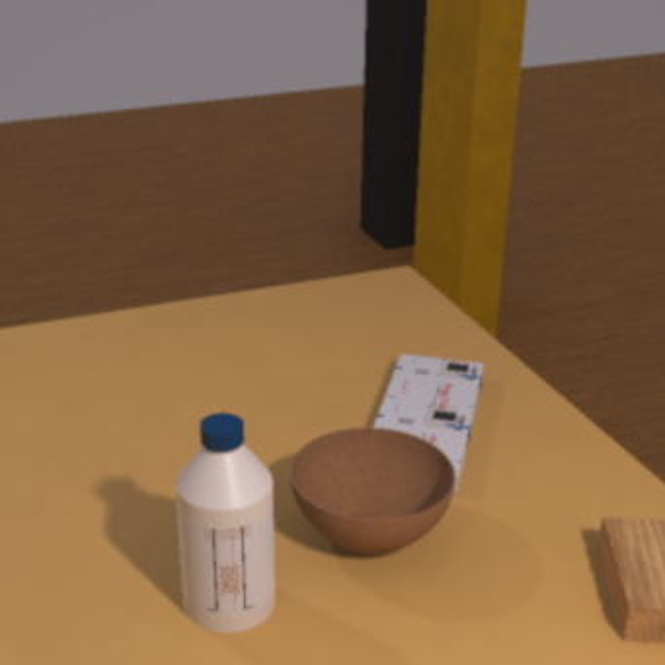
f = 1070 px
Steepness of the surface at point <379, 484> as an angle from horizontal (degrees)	48
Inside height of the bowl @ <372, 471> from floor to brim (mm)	58
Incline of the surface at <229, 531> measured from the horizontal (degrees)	90
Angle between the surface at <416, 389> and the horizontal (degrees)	0
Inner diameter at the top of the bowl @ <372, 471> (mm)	125
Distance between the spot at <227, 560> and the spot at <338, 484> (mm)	181
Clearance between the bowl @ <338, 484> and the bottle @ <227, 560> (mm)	38
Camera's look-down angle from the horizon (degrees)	27
